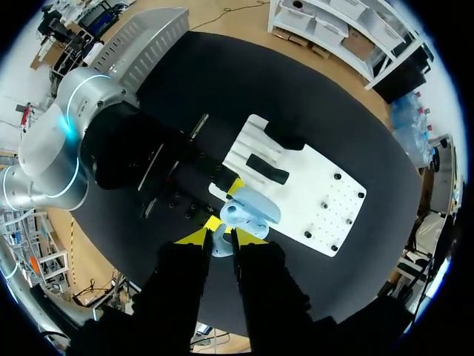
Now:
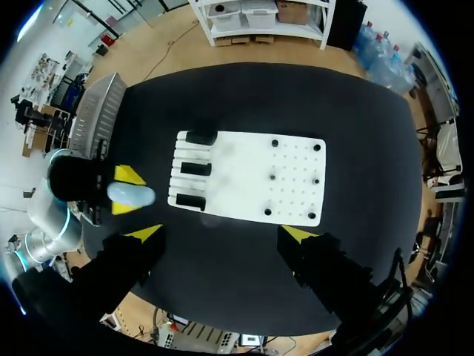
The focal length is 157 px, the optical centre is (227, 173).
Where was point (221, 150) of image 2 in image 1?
[293, 160]
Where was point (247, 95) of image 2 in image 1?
[329, 117]
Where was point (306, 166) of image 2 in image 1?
[348, 206]
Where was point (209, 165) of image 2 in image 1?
[285, 172]
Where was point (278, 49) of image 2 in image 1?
[329, 67]
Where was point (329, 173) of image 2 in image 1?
[358, 219]
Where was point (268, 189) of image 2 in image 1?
[315, 214]
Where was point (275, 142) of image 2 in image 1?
[339, 176]
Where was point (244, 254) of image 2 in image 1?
hidden
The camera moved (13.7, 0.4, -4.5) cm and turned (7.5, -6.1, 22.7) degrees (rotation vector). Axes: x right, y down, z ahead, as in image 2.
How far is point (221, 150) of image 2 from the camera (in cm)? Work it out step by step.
In image 1: (293, 160)
Lens distortion: small
Corrected for the turn = (293, 160) rotated by (-7.5, 6.1, -22.7) degrees = (306, 151)
Disparity in x = 306 − 221 = 85 px
Pixels from centre = 306 − 227 = 79 px
Depth = (focal length × move right − pixels from centre × move ahead) ÷ disparity = (157 × 13.7 − 79 × (-4.5)) ÷ 85 = (2150.9 − (-355.5)) ÷ 85 = 2506.4 ÷ 85 = 29.5 cm
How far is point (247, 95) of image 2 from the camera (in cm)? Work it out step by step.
In image 1: (329, 117)
Lens distortion: too large to triangulate
Estimated depth ≈ 29.6 cm
